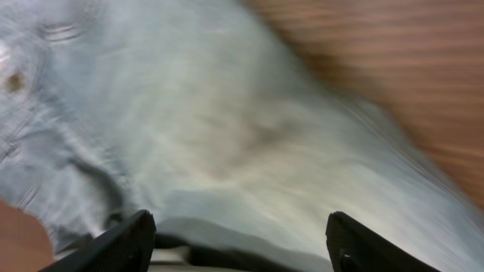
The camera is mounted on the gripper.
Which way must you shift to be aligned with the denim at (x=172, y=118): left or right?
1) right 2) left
2
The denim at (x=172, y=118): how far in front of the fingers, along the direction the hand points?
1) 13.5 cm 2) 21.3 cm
1
